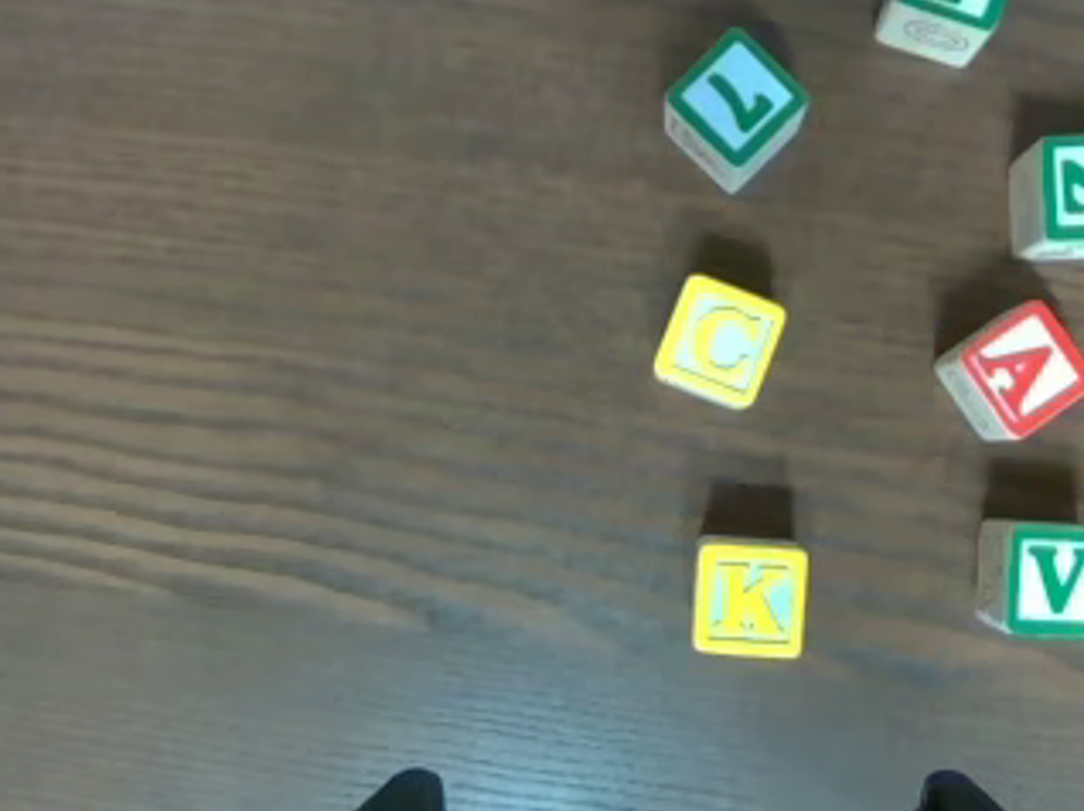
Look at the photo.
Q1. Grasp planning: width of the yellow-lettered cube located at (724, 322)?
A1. It's about 0.028 m across.

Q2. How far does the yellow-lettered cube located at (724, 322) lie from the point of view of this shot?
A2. It's roughly 0.308 m from the lens.

